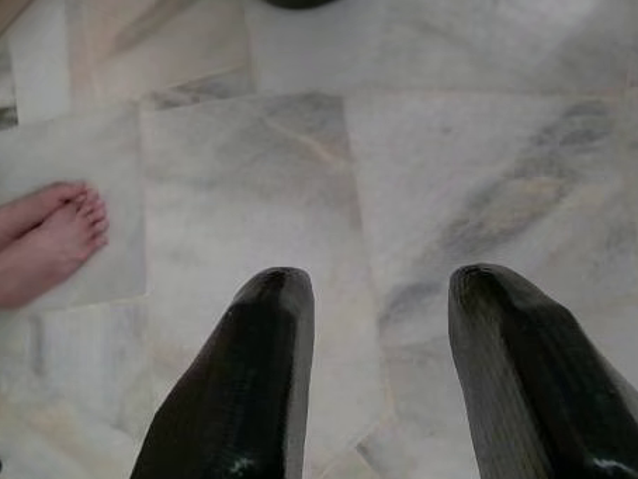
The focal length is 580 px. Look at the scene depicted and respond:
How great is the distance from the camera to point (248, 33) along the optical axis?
0.879m

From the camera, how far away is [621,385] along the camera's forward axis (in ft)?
0.209

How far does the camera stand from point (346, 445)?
0.698 m

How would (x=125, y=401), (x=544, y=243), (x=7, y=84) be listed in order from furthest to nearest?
(x=7, y=84), (x=125, y=401), (x=544, y=243)

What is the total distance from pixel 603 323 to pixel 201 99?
2.088 ft

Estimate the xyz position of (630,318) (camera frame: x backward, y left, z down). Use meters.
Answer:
(-0.638, -0.355, 0.090)

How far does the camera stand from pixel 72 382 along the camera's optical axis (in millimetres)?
846

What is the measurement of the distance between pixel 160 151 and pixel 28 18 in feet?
1.253

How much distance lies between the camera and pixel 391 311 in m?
0.720

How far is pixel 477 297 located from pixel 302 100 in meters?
0.777

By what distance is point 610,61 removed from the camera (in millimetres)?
711

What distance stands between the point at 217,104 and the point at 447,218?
0.389 m

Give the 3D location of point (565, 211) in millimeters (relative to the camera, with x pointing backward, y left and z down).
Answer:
(-684, -299, -34)

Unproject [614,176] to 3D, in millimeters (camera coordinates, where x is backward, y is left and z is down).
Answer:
(-677, -357, -76)

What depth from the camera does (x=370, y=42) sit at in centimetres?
82.2

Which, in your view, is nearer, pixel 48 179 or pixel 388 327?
pixel 388 327

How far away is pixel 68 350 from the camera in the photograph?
2.817 feet

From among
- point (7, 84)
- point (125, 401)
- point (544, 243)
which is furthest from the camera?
point (7, 84)

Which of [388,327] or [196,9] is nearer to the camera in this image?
[388,327]

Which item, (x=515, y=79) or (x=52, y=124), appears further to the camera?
(x=52, y=124)

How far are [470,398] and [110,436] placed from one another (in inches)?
32.50

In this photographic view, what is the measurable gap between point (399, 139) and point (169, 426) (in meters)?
0.737

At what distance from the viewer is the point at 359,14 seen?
0.839 metres
